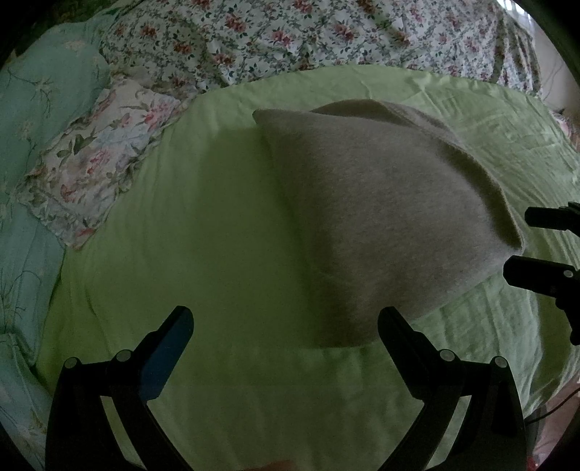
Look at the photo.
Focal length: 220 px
- pixel of the light green sheet: x=217, y=253
- the point at x=320, y=383 camera distance: 5.8 in
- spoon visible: No
